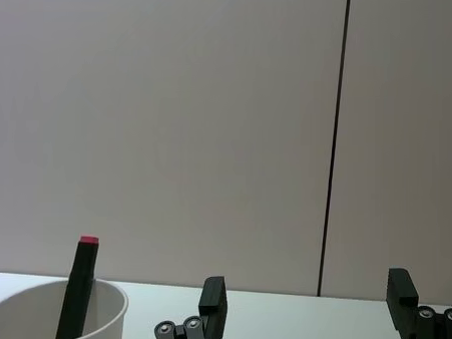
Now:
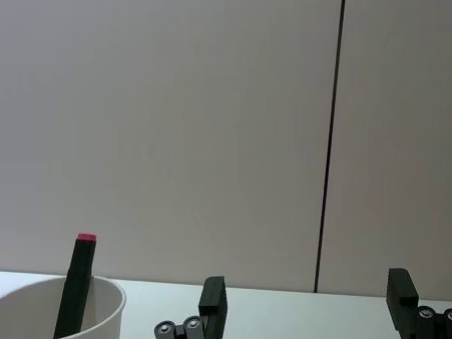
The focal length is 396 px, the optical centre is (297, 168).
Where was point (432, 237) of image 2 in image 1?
[436, 240]
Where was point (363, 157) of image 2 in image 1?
[366, 160]
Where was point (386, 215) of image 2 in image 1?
[389, 218]
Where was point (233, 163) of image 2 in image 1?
[235, 166]
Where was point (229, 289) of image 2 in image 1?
[231, 291]
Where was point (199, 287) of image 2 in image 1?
[200, 288]
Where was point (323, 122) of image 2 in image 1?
[326, 125]
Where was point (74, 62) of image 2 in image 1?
[77, 64]
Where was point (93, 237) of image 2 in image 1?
[96, 239]
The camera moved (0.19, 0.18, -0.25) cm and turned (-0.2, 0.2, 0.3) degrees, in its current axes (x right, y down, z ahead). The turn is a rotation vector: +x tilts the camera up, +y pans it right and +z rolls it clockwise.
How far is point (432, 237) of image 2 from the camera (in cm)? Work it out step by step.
Match in image 1: (436, 240)
Lens distortion: small
With the camera's turn undone = (436, 240) rotated by (0.2, -0.2, -0.3) degrees = (435, 238)
Parallax in x = 435 − 432 = 3 px, too small to triangulate
Depth ≈ 51.0 cm
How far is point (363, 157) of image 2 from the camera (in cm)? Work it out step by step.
Match in image 1: (366, 160)
Lens distortion: small
With the camera's turn undone = (366, 160) rotated by (0.2, -0.2, -0.3) degrees = (365, 158)
Parallax in x = 365 − 363 = 2 px, too small to triangulate
Depth ≈ 48.7 cm
